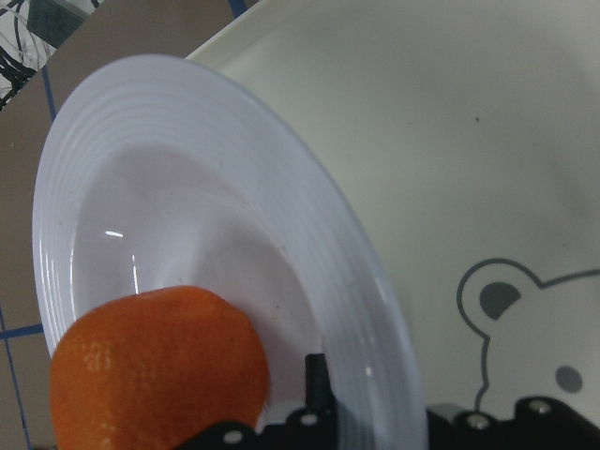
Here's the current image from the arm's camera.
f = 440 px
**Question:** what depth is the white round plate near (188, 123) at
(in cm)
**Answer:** 15.2 cm

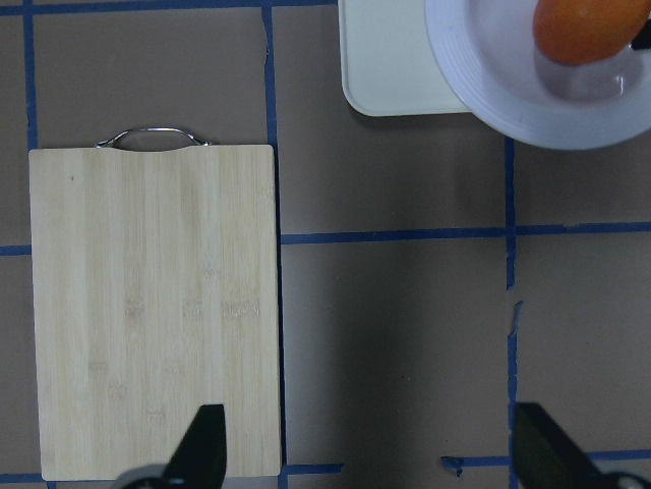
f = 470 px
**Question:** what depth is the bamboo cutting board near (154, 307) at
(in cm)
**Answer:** 47.4 cm

